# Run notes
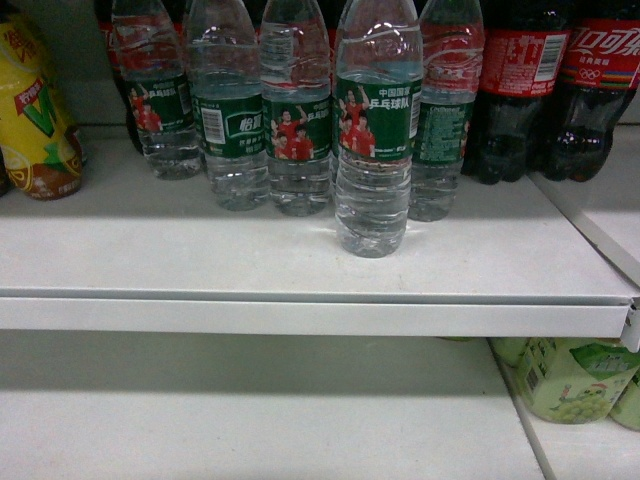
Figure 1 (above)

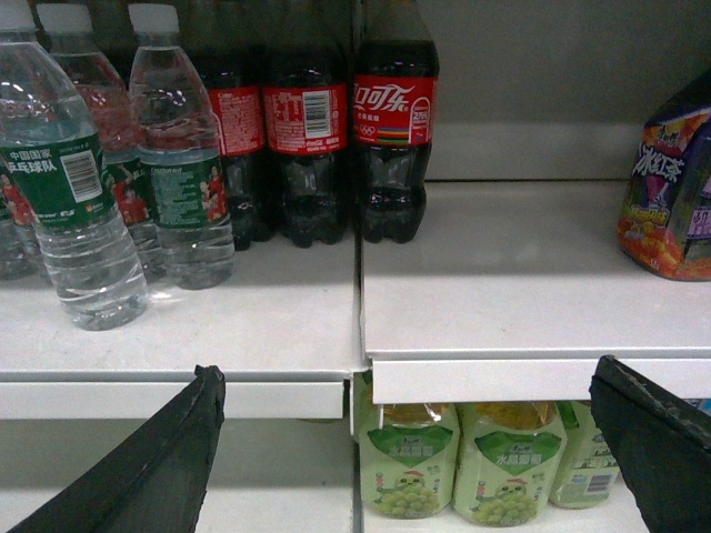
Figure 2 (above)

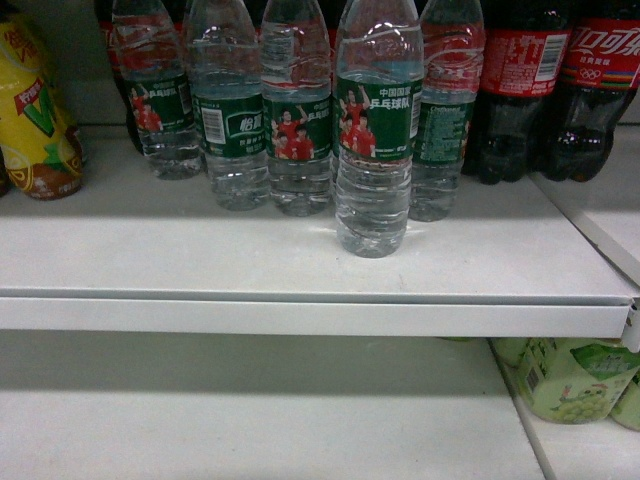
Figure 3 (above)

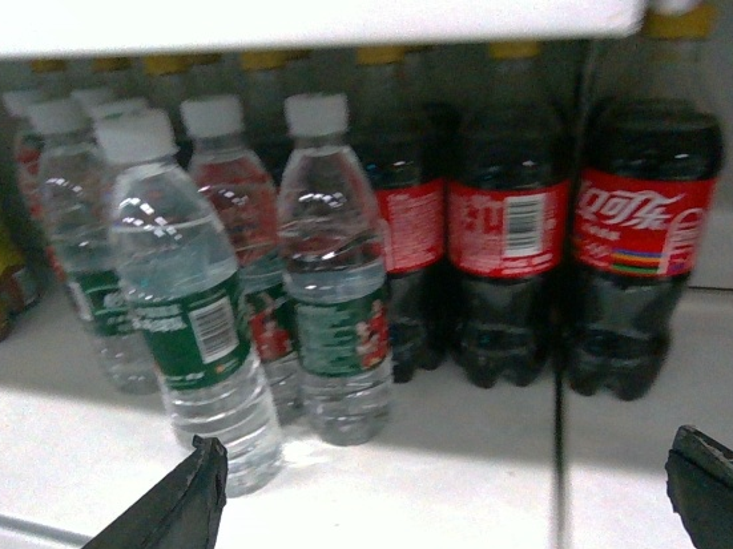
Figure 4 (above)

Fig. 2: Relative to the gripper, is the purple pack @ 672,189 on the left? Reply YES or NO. NO.
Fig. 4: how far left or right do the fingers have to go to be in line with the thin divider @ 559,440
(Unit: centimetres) 10.2 to the right
